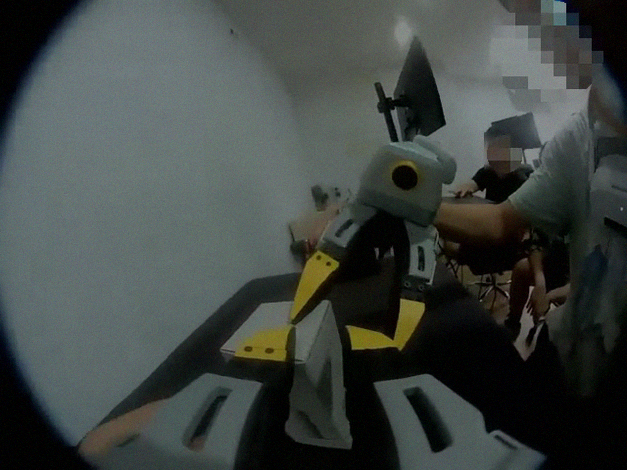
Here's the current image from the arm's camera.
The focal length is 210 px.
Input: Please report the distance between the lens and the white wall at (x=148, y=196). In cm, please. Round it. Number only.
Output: 39
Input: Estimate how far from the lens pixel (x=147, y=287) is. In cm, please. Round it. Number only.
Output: 35
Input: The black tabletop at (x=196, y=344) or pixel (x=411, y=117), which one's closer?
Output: black tabletop at (x=196, y=344)
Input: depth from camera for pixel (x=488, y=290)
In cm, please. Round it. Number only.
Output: 110
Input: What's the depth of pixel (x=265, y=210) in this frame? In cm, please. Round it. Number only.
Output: 105
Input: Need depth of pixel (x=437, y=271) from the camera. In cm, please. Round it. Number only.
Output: 49
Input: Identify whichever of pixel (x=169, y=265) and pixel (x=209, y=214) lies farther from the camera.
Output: pixel (x=209, y=214)
